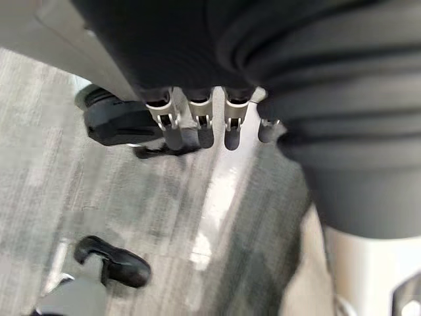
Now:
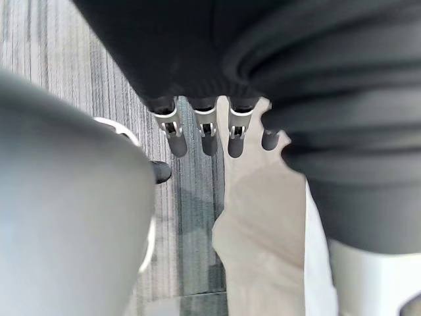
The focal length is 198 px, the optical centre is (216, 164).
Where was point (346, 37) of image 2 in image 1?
on the gripper
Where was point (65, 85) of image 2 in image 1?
hidden
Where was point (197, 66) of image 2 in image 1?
on the gripper
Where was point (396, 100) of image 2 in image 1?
moved
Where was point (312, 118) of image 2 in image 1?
on the gripper
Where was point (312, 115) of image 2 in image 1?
on the gripper
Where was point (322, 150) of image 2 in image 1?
on the gripper
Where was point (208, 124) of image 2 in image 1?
on the gripper
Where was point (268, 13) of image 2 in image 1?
on the gripper
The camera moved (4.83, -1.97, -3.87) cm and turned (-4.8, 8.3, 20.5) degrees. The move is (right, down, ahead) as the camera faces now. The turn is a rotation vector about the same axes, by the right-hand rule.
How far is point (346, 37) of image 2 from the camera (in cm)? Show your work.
In image 1: it moves with the camera, so can't triangulate
Depth by eye ~ 4.5 cm
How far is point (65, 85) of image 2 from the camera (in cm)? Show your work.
In image 1: hidden, so can't triangulate
Depth by eye ~ 61.5 cm
